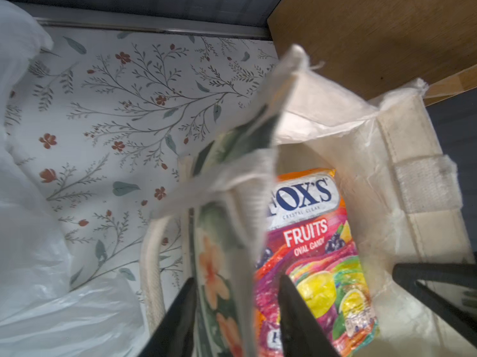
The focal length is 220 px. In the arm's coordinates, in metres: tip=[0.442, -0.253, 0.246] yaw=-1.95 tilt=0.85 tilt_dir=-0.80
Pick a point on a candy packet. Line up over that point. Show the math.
Candy packet: pixel (310, 251)
Where the gripper would land: (162, 252)
Offset right in the image ≈ 0.088 m
Offset up in the image ≈ 0.009 m
Image right, in the arm's axes = (cos(yaw), sin(yaw)) = (cos(-1.95), sin(-1.95)) = (-0.370, -0.929)
Image up, in the arm's axes = (-sin(yaw), cos(yaw)) = (0.929, -0.370)
Move = offset right × image right + offset up × image up = 0.088 × (-0.370, -0.929) + 0.009 × (0.929, -0.370) = (-0.024, -0.085) m
New position = tip + move = (0.442, -0.253) + (-0.024, -0.085) = (0.418, -0.338) m
Distance to move = √((-0.024)² + (-0.085)²) = 0.088 m
Lined up to begin with (within 0.02 m)? 0.088 ≥ 0.02, so no
